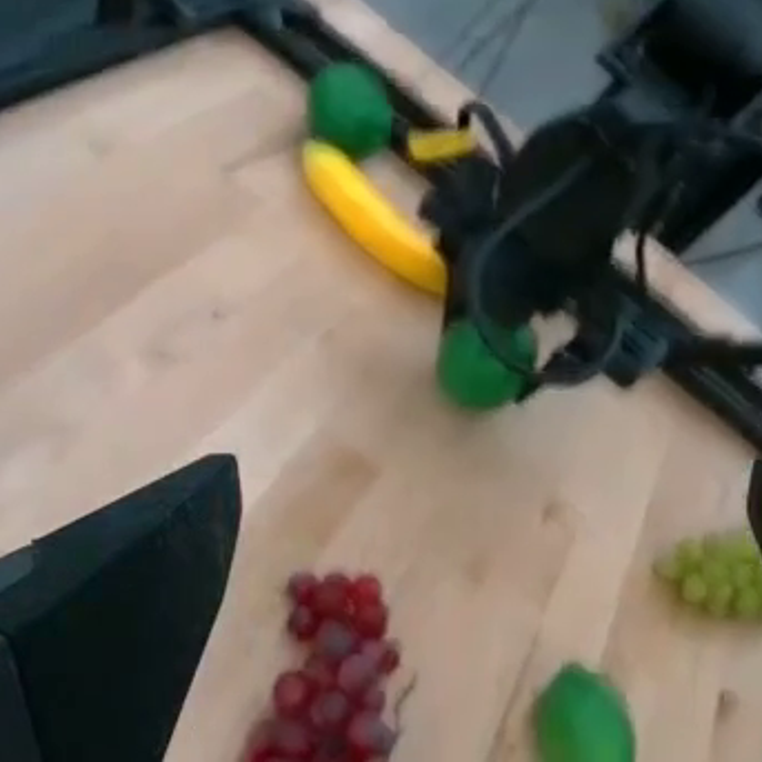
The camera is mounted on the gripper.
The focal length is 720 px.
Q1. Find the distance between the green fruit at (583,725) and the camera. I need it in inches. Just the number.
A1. 15.3

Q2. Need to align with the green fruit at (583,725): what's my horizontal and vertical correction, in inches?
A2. right: 2.9, down: 10.2

